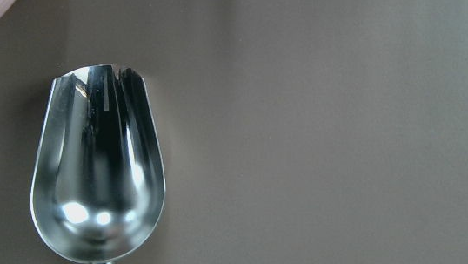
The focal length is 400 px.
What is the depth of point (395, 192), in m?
0.351
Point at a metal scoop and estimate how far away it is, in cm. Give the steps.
Pixel: (97, 190)
Opposite edges: (86, 262), (118, 67)
Size in the image = √((118 - 86)² + (262 - 67)²) = 198 px
Actual size ≈ 14.8 cm
Depth = focal length · actual size / size in the image = 400 · 14.8 / 198 = 29.9 cm
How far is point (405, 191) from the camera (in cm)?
35.1
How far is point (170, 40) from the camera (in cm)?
33.5
